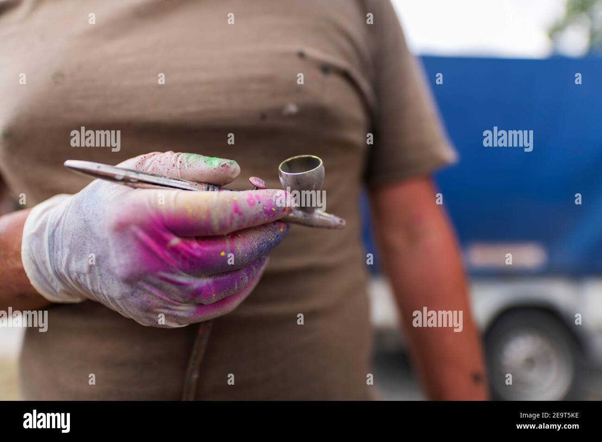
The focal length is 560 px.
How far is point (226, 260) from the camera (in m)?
0.29
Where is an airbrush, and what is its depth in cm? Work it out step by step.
Location: (288, 174)
Opposite edges: (64, 165), (343, 220)
Apparent span = sqrt((343 - 64)^2 + (220 - 165)^2) = 284 px
Physical span ≈ 15.5 cm
Depth = focal length * physical span / apparent span = 560 * 15.5 / 284 = 30.6 cm
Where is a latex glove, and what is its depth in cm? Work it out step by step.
Location: (155, 242)
Opposite edges: (21, 257), (287, 228)
Apparent span = sqrt((287 - 21)^2 + (257 - 228)^2) = 268 px
Physical span ≈ 14.1 cm
Depth = focal length * physical span / apparent span = 560 * 14.1 / 268 = 29.5 cm
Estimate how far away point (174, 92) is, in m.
0.36
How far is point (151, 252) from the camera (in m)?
0.28
